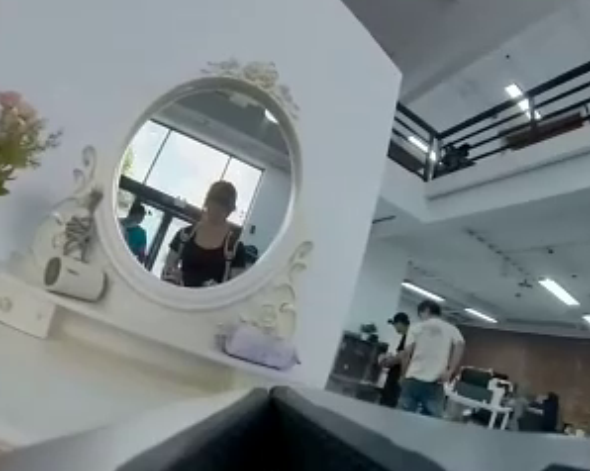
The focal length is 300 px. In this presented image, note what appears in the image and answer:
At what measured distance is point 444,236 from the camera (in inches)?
143.71

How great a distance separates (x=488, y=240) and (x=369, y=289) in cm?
170.2

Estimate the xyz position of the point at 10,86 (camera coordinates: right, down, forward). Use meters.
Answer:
(-0.698, -0.377, 0.502)

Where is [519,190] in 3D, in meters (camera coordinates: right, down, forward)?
(1.882, -0.364, 2.195)

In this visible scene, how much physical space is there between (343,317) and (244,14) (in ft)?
3.192

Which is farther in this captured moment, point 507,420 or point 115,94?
point 507,420

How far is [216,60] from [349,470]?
0.886 metres

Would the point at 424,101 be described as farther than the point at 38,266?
Yes

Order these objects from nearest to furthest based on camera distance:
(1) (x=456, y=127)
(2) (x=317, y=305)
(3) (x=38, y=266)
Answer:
(3) (x=38, y=266), (2) (x=317, y=305), (1) (x=456, y=127)

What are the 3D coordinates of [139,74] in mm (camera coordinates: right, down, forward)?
(-388, -414, 640)

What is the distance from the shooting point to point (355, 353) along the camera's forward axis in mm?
3758

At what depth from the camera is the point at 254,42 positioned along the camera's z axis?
2.587 feet

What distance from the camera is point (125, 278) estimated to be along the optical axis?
57.8cm

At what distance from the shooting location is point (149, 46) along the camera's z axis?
658mm

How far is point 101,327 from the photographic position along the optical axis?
21.05 inches

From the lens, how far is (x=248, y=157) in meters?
0.767

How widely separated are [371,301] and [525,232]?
2.155 metres

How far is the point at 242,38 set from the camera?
30.50 inches

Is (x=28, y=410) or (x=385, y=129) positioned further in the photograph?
(x=385, y=129)

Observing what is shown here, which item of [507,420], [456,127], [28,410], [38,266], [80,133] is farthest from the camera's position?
[507,420]

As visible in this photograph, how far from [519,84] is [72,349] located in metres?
5.364

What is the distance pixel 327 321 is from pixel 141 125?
708 millimetres

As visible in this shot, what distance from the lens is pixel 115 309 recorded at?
0.567 meters
